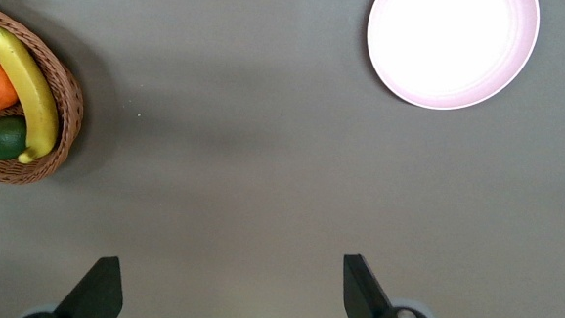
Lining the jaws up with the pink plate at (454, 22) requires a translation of 263 millimetres to the right and 151 millimetres up.
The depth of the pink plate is 476 millimetres.
